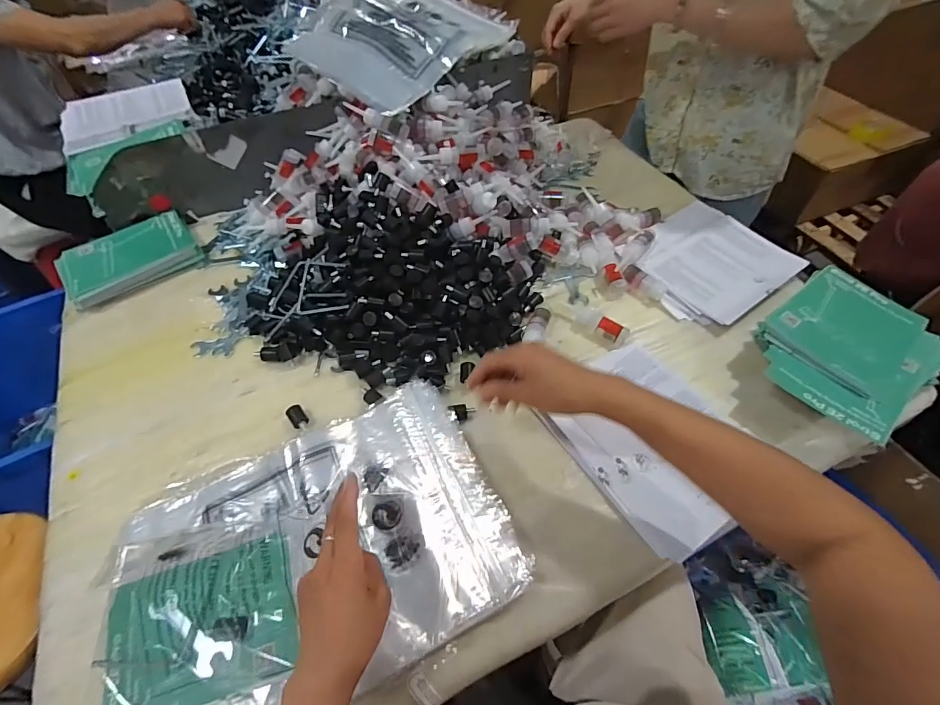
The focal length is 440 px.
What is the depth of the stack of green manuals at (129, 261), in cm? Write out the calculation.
Opposite edges: (63, 285), (193, 235)
True span ≈ 22.2 cm
Span in pixels = sqrt((193 - 63)^2 + (285 - 235)^2) = 139 px
Distance from the camera = focal length * true span / span in pixels = 440 * 22.2 / 139 = 70.3 cm
